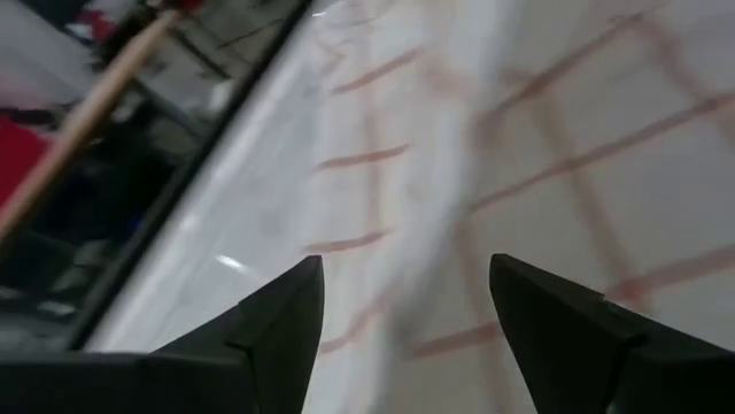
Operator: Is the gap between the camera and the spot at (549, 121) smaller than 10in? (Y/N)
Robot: Y
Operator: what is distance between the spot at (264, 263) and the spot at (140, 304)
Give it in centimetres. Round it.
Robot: 18cm
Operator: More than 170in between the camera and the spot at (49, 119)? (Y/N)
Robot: N
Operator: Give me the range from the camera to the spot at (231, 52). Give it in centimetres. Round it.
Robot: 374cm
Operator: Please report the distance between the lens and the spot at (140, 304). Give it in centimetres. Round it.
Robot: 38cm
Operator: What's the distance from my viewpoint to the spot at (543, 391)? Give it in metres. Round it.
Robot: 0.08m
